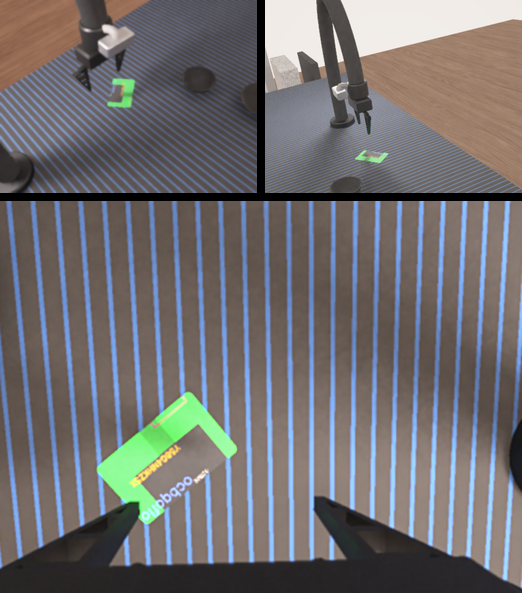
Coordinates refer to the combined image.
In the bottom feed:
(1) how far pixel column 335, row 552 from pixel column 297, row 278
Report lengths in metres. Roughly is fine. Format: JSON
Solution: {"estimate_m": 0.20}
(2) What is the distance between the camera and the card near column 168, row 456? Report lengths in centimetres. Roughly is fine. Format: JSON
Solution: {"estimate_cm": 18}
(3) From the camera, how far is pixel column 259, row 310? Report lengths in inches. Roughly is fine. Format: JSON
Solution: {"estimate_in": 8}
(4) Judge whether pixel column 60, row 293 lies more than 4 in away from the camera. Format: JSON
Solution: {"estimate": true}
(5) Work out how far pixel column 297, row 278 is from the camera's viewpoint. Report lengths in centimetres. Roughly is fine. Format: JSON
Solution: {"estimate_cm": 20}
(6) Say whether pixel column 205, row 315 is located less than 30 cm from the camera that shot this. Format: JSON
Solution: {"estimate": true}
